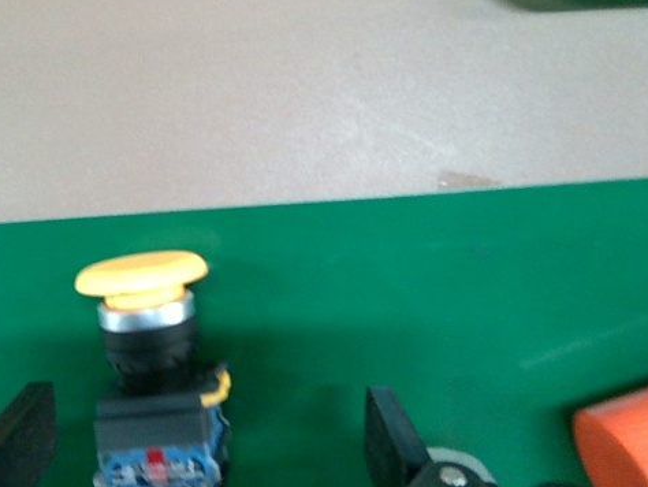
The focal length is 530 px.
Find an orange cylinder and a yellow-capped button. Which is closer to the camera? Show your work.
Orange cylinder: pixel (626, 437), depth ≈ 14.2 cm
Yellow-capped button: pixel (138, 281), depth ≈ 16.3 cm
Depths: 14.2 < 16.3
Closer: orange cylinder
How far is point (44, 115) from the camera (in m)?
0.264
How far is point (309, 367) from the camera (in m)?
0.173
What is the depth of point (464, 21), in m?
0.247
